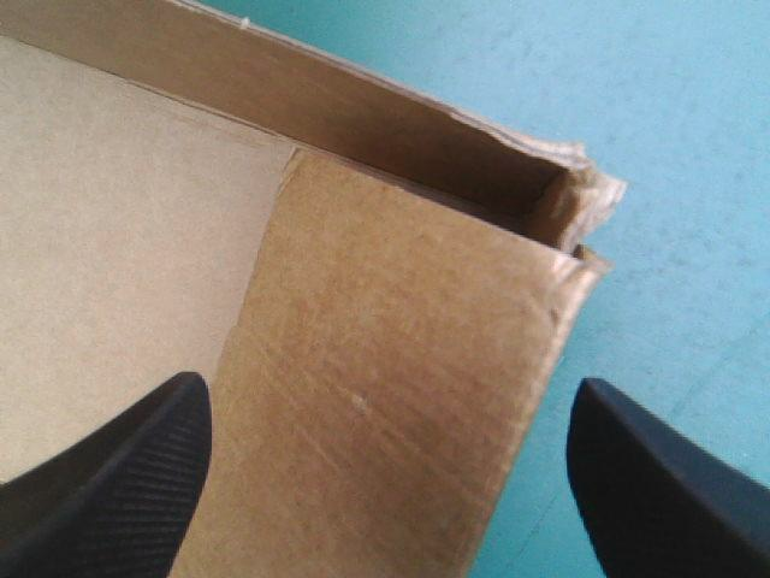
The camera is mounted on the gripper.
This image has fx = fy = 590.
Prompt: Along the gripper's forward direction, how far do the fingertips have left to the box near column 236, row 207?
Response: about 0.117 metres

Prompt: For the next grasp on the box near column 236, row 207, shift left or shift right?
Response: left

